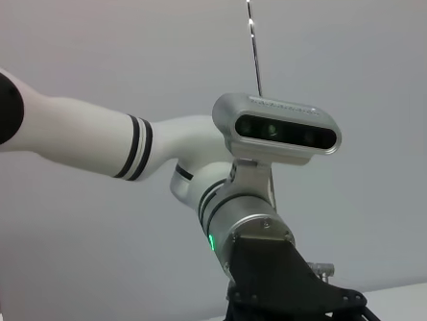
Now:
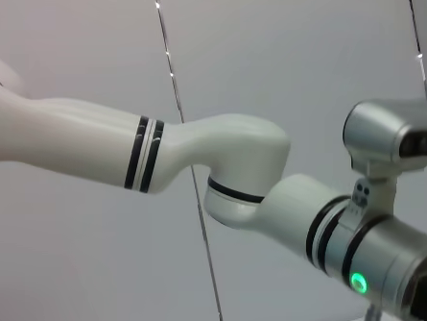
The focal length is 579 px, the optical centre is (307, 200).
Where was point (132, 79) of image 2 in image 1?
[212, 26]
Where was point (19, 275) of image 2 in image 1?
[99, 211]
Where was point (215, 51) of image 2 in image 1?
out of view
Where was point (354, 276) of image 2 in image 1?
moved
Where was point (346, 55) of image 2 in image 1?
out of view
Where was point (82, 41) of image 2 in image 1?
out of view
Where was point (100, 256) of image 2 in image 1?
[173, 199]
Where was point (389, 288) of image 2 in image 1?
moved
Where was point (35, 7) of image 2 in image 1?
out of view
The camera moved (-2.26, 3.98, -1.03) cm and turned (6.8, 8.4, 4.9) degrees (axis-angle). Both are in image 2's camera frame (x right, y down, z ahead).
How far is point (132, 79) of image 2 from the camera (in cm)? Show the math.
Same point in image 1: (212, 26)
Lens distortion: small
Corrected for the turn = (212, 26) rotated by (-6.8, -8.4, -4.9) degrees = (114, 106)
Shift in y = 106 − 79 = 27 px
Pixels from centre = 106 − 200 = -94 px
Depth = (focal length × move down − pixels from centre × move ahead) / shift = (579 × 3.98 − (-94) × (-1.03)) / 27 = (2304.42 − 96.82) / 27 = 2207.6 / 27 = 81.8 cm
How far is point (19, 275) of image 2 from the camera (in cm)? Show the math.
Same point in image 1: (99, 211)
Lens distortion: small
Corrected for the turn = (99, 211) rotated by (-6.8, -8.4, -4.9) degrees = (-1, 306)
Shift in y = 306 − 275 = 31 px
Pixels from centre = 306 − 200 = 106 px
Depth = (focal length × move down − pixels from centre × move ahead) / shift = (579 × 3.98 − 106 × (-1.03)) / 31 = (2304.42 − (-109.18)) / 31 = 2413.6 / 31 = 77.9 cm
